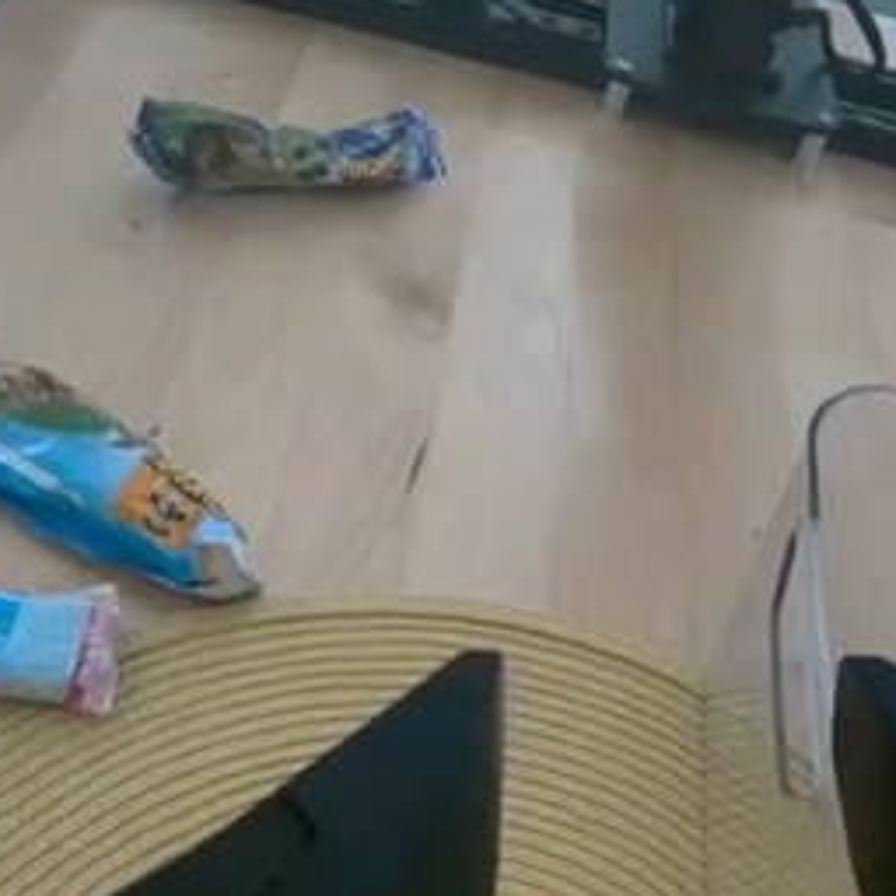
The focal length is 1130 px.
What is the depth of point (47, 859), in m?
0.280
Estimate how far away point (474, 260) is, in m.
0.478
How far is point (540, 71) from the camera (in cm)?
58.7
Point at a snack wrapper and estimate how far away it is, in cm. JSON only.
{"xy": [57, 460], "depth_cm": 33.6}
